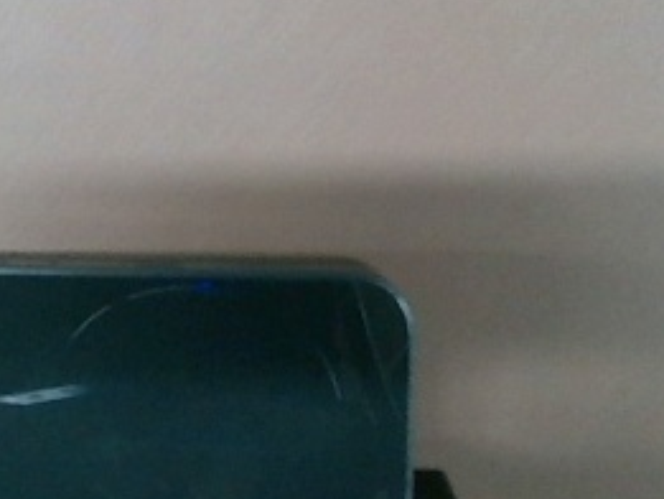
Prompt: which of the spot at x=97, y=202 and the phone at x=153, y=423 does the camera see from farther away
Format: JSON
Response: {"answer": "spot at x=97, y=202"}

Prompt: Compared with the spot at x=545, y=77, is the spot at x=85, y=316 closer to the camera? Format: JSON
Response: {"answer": true}

Prompt: Need depth of the spot at x=189, y=329 from the camera. [centimetres] Format: JSON
Response: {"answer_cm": 13.6}

Prompt: depth from camera for the spot at x=423, y=95
[centimetres] Format: JSON
Response: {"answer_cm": 16.9}

Prompt: What depth would a depth sensor at the camera report for the spot at x=540, y=281? [centimetres] Format: JSON
Response: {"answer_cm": 17.7}

Prompt: If you stretched a string from the spot at x=540, y=281 straight to the phone at x=153, y=423, how long would it be? [centimetres] Format: JSON
Response: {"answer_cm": 7.5}

Prompt: what depth is the spot at x=146, y=169 at
[centimetres] Format: JSON
Response: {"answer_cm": 16.6}

